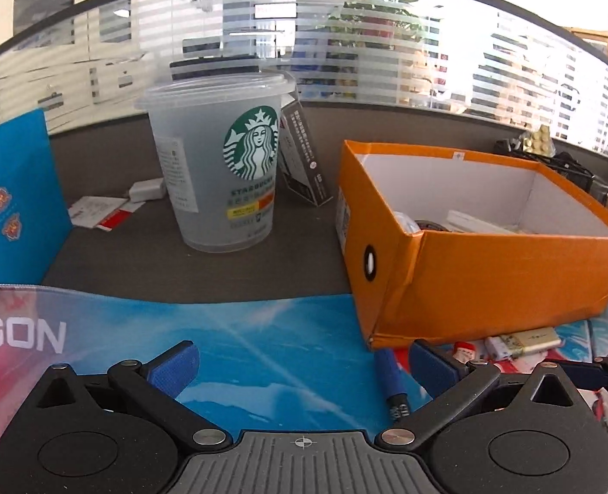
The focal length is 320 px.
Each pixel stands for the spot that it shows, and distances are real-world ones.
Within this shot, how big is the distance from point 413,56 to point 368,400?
1.472 feet

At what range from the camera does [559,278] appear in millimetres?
199

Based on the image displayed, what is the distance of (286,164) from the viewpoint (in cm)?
42.5

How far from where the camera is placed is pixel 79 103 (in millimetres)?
403

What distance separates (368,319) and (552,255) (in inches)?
5.93

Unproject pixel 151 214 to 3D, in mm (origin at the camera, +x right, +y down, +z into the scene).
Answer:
(-217, -49, 420)

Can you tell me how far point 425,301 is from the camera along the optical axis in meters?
0.20

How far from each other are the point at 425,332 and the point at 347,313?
71mm

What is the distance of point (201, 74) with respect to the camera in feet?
1.33

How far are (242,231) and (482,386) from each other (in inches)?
11.50

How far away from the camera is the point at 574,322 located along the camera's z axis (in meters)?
0.24

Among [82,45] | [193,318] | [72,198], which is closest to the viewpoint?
[193,318]

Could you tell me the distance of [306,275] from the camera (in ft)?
1.02

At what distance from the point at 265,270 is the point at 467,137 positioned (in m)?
0.39

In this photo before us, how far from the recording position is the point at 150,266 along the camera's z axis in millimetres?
321

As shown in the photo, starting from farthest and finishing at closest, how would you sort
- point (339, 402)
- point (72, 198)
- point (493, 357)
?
point (72, 198) → point (493, 357) → point (339, 402)

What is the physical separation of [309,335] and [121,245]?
267 mm

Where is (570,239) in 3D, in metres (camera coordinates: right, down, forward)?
(0.199, -0.009, 0.180)

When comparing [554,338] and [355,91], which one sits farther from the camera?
[355,91]

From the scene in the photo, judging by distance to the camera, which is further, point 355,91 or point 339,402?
point 355,91

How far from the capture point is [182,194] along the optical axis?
0.30 metres

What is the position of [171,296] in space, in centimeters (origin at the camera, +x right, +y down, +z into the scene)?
(-12.4, 4.5, 28.1)
